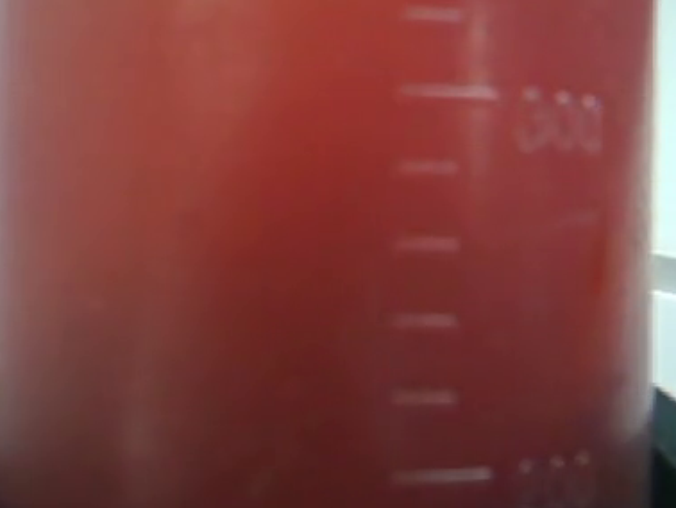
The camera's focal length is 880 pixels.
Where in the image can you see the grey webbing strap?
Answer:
This image doesn't seem to have a grey webbing strap in it.
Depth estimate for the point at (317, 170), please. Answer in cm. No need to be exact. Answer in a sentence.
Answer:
It's about 7 cm away.
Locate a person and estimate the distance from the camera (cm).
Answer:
I can't tell, because I don't see any person.
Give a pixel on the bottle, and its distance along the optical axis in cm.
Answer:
(308, 260), 7 cm
